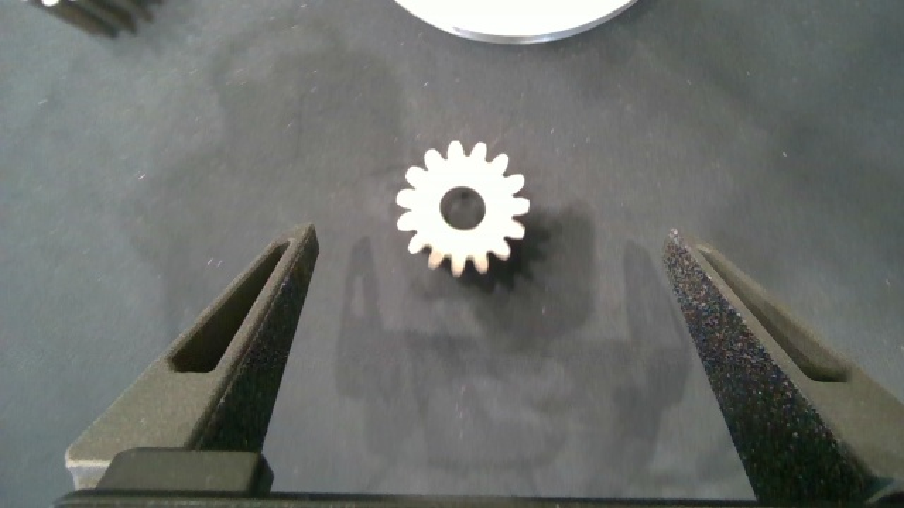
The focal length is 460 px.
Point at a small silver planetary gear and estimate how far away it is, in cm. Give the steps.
Pixel: (456, 177)
Opposite edges: (407, 208), (527, 208)
Apparent size = 527 - 407 = 120 px
Physical size: about 3.9 cm
Depth = focal length * physical size / apparent size = 460 * 3.9 / 120 = 14.9 cm
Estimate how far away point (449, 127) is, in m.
0.168
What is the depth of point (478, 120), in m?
0.167
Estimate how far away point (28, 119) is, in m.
0.175
